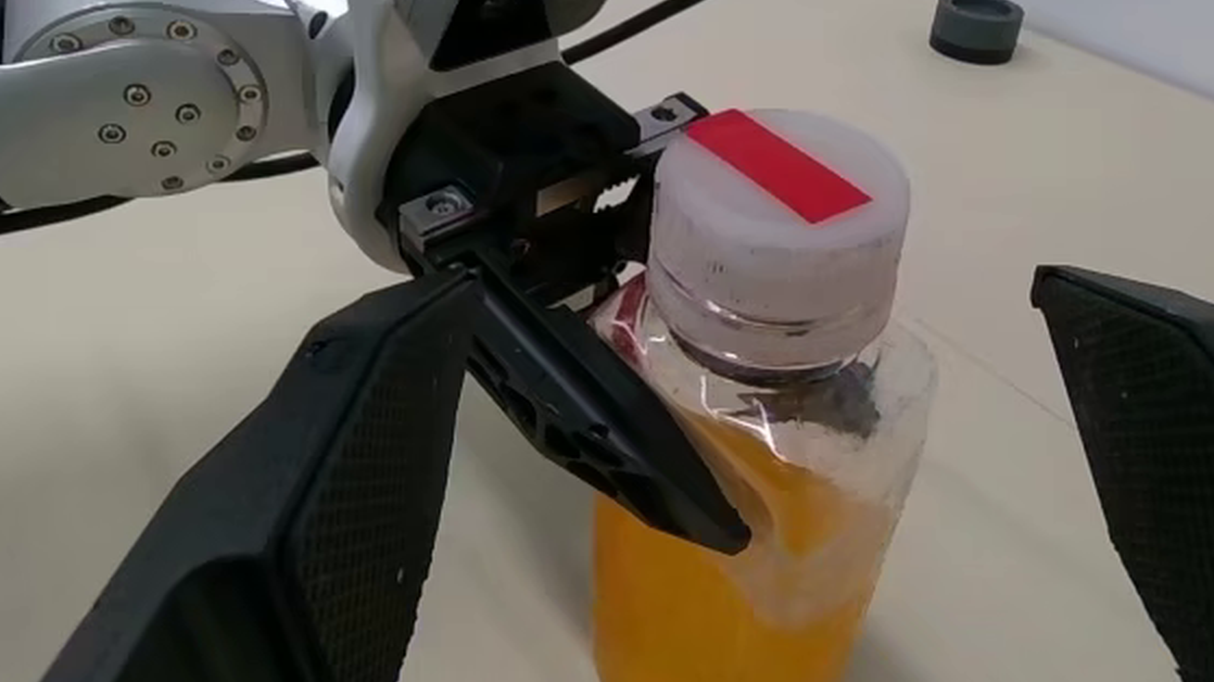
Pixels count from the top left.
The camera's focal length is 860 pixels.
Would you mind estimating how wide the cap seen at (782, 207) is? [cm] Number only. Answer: 3.8
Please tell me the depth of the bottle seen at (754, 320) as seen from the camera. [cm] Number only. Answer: 12.8
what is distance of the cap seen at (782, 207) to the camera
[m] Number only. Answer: 0.127
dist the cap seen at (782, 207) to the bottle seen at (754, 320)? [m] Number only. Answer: 0.017
